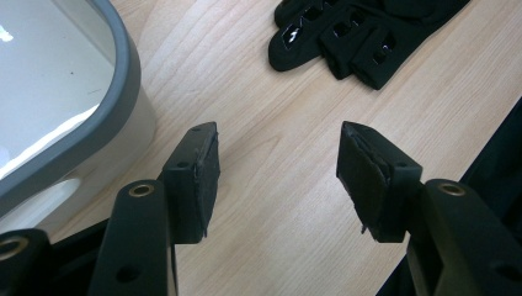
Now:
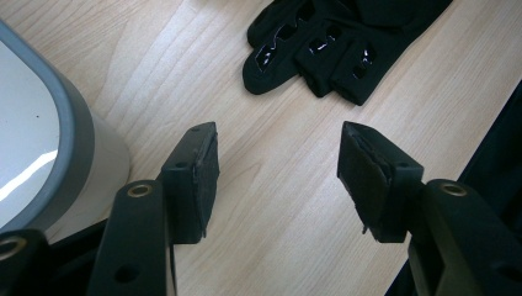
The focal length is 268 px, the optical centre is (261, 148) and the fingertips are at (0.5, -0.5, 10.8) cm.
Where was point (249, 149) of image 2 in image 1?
[269, 122]
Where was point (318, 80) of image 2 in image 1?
[339, 63]
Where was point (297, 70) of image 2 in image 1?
[320, 52]
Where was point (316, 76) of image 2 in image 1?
[338, 58]
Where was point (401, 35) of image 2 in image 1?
[421, 26]
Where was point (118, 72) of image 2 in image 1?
[149, 39]
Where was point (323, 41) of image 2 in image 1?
[346, 25]
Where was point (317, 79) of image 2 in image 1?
[338, 61]
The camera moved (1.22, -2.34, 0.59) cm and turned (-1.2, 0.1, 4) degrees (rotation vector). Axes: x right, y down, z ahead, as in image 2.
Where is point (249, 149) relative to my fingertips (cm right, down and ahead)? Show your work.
Match in image 1: (269, 122)
Lens distortion: small
Without the rotation = (269, 122) rotated by (1.2, -0.1, -4) degrees = (267, 116)
Shift in y = 116 − 149 = -33 px
Pixels from centre = 116 − 148 = -32 px
Depth = (focal length × move down − pixels from centre × move ahead) ÷ shift = (268 × (-2.34) − (-32) × 0.59) ÷ (-33) = (-627.12 − (-18.88)) ÷ (-33) = -608.24 ÷ (-33) = 18.4 cm
Right of the camera = (x − centre x) × depth ÷ focal length = (249 − 261) × 18.4 ÷ 268 = -0.8 cm
Down from the camera = (y − centre y) × depth ÷ focal length = (149 − 148) × 18.4 ÷ 268 = 0.1 cm
From the fingertips = (right, down, depth) − fingertips = (-0.8, 0.1, 18.4) − (0.5, -0.5, 10.8) = (-1.3, 0.6, 7.6) cm
Is that point where the fingertips would close? no
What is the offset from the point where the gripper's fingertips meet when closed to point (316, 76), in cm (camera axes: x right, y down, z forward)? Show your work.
Match in image 1: (338, 58)
Lens distortion: small
Without the rotation = (338, 58) rotated by (1.2, -0.1, -4) degrees = (331, 47)
Shift in y = 47 − 76 = -29 px
Pixels from centre = 47 − 148 = -101 px
Depth = (focal length × move down − pixels from centre × move ahead) ÷ shift = (268 × (-2.34) − (-101) × 0.59) ÷ (-29) = (-627.12 − (-59.59)) ÷ (-29) = -567.53 ÷ (-29) = 19.6 cm
Right of the camera = (x − centre x) × depth ÷ focal length = (316 − 261) × 19.6 ÷ 268 = 4.0 cm
Down from the camera = (y − centre y) × depth ÷ focal length = (76 − 148) × 19.6 ÷ 268 = -5.3 cm
From the fingertips = (right, down, depth) − fingertips = (4.0, -5.3, 19.6) − (0.5, -0.5, 10.8) = (3.5, -4.8, 8.8) cm
Is that point where the fingertips would close? no
